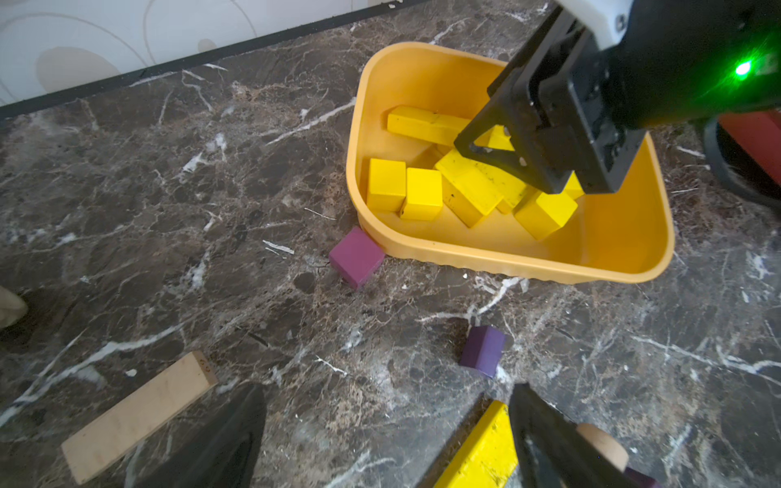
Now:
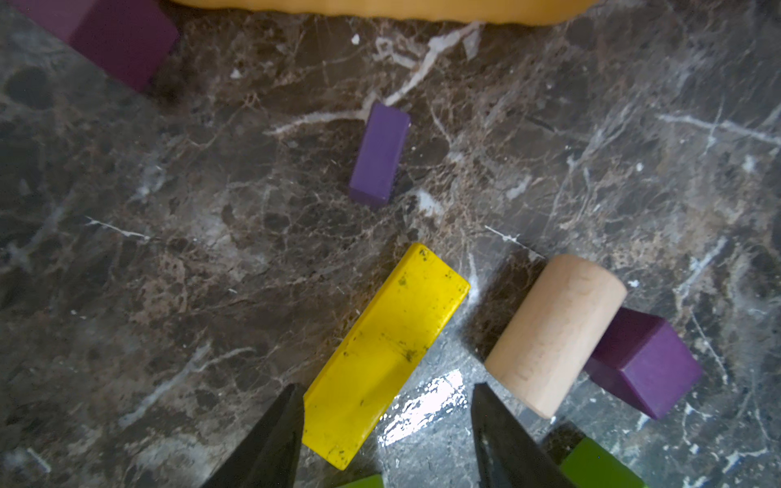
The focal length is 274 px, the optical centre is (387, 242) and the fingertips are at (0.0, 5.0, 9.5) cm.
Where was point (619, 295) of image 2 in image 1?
[624, 457]
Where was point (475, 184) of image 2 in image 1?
[529, 366]
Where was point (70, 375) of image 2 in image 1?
[285, 461]
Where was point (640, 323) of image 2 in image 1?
[641, 481]
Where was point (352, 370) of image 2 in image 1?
[463, 485]
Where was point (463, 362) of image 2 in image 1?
out of view
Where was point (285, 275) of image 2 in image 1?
[418, 409]
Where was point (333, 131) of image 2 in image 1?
[451, 323]
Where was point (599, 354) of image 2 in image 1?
out of view
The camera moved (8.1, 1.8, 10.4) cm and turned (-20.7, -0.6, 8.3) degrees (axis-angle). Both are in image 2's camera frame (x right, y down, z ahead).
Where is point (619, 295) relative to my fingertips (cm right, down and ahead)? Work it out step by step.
Match in image 1: (624, 457)
Lens distortion: small, but non-square pixels can throw off triangulation
Depth: about 10.9 cm
Right of the camera = (x - centre x) * depth / focal length = (619 - 387) * 10.9 / 274 = 9.2 cm
Down from the camera = (y - centre y) * depth / focal length = (295 - 242) * 10.9 / 274 = 2.1 cm
From the fingertips = (right, down, depth) - fingertips = (9.2, 2.1, 10.9) - (0.0, 5.0, 9.5) = (9.2, -2.9, 1.4) cm
Between the fingers? no
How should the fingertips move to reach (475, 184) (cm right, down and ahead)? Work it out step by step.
Match in image 1: (529, 366)
Lens distortion: small, but non-square pixels can throw off triangulation
Depth: about 13.2 cm
Right of the camera: about 4.3 cm
Down from the camera: about -2.6 cm
From the fingertips = (right, down, depth) - fingertips = (4.3, -2.6, 13.2) - (0.0, 5.0, 9.5) = (4.3, -7.6, 3.7) cm
Between the fingers? no
